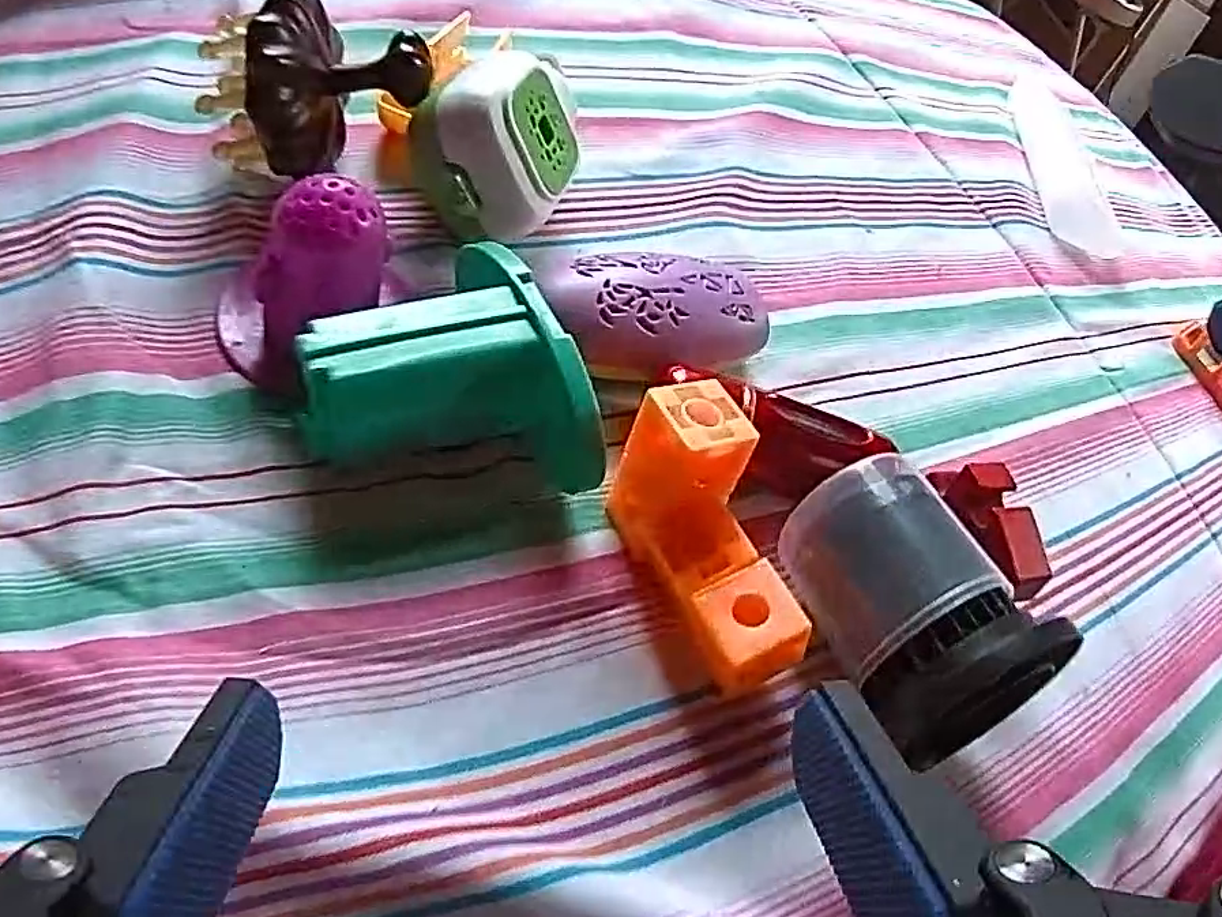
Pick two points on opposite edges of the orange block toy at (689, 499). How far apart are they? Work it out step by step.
Real span ~ 6.9 cm
Edge pixels: (658, 387), (742, 691)
Span in the image = sqrt((742 - 658)**2 + (691 - 387)**2) = 315 px
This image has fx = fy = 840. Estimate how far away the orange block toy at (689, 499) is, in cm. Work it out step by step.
Distance from the camera = focal length * real span / span in the image = 840 * 6.9 / 315 = 18.4 cm
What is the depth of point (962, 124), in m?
0.42
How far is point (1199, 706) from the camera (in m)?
0.22
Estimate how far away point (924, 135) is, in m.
0.39
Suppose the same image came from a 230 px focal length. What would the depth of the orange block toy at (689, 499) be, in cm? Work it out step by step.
Distance from the camera = focal length * real span / span in the image = 230 * 6.9 / 315 = 5.0 cm
